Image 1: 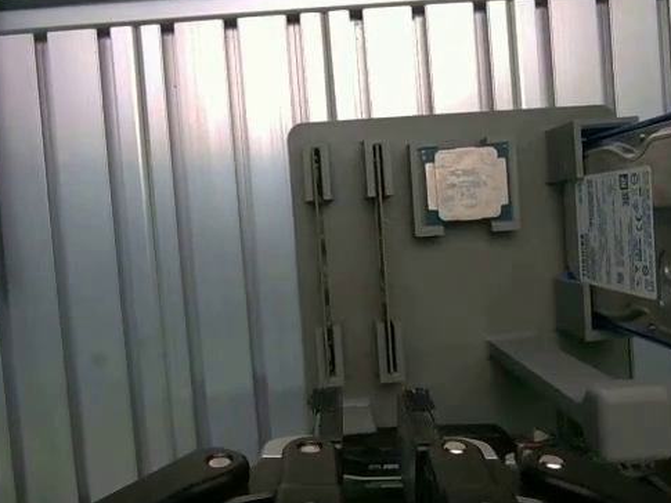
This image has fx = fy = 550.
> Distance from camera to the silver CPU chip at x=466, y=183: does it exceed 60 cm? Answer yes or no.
no
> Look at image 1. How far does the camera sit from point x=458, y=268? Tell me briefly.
It's 34.1 cm away.
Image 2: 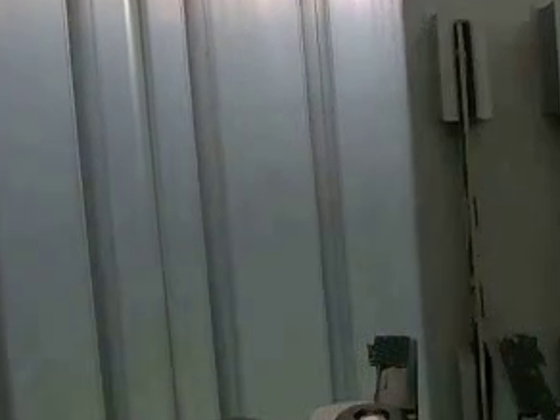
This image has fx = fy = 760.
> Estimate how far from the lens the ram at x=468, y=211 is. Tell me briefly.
24.7 cm.
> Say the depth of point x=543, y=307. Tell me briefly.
It's about 24.9 cm away.
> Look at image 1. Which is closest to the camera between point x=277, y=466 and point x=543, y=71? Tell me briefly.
Point x=277, y=466, I think.
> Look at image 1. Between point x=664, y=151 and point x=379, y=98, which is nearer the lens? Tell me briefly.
The closer one is point x=664, y=151.
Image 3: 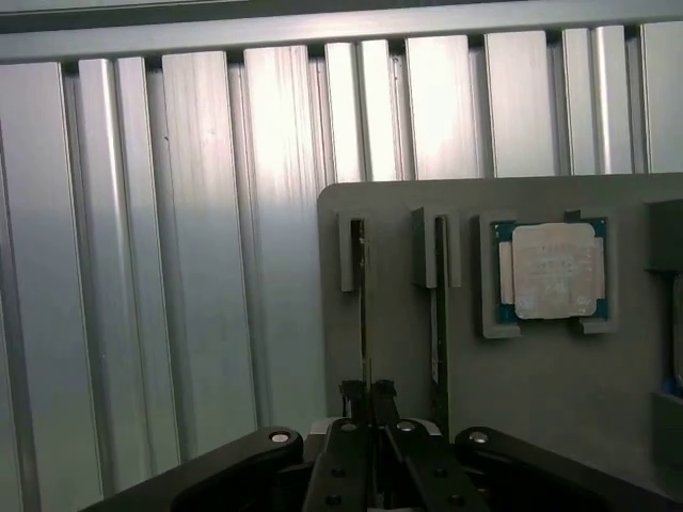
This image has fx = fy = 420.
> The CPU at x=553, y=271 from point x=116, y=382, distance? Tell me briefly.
Just about 21.3 cm.
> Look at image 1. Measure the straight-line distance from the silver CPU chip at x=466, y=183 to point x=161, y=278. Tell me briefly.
They're about 19.9 cm apart.
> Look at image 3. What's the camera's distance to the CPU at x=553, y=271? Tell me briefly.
Somewhere near 18.7 cm.
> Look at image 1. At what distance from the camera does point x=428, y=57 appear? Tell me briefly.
Point x=428, y=57 sits about 34.4 cm away.
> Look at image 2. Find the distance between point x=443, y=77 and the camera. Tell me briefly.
22.5 cm, roughly.
